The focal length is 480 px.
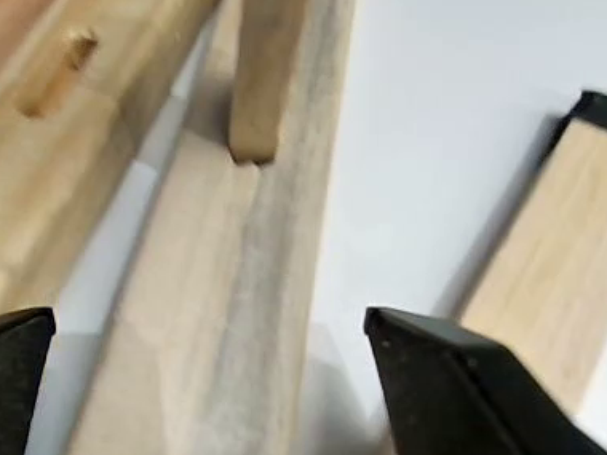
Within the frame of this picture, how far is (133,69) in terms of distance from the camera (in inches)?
5.54

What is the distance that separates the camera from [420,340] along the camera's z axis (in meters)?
0.080

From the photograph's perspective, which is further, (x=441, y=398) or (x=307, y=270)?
(x=307, y=270)

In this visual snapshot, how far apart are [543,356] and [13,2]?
0.198m

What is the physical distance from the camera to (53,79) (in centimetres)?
13.4

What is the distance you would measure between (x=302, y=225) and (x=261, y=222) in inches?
0.43

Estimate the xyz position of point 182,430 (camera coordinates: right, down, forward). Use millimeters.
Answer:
(-25, 42, 94)

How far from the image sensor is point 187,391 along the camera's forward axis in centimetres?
9.9

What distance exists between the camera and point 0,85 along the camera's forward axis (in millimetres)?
129

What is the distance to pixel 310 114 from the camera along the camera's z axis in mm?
151

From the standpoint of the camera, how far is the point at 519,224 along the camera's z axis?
140mm

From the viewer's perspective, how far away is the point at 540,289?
0.130m

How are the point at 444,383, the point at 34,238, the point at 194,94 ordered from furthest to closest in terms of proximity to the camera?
the point at 194,94
the point at 34,238
the point at 444,383

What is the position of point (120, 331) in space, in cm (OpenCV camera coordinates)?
(-4.2, 2.4, 10.5)

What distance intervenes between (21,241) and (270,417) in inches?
2.75

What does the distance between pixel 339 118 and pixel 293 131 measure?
24 millimetres

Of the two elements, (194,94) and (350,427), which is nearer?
(350,427)

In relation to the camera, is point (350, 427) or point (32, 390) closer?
point (32, 390)

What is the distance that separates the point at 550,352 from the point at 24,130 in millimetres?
141

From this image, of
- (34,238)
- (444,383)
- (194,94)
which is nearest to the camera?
(444,383)

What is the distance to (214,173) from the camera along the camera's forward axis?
0.134 m

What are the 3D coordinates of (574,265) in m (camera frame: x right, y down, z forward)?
(0.068, 0.010, 0.135)

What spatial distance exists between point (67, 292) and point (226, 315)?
46 millimetres
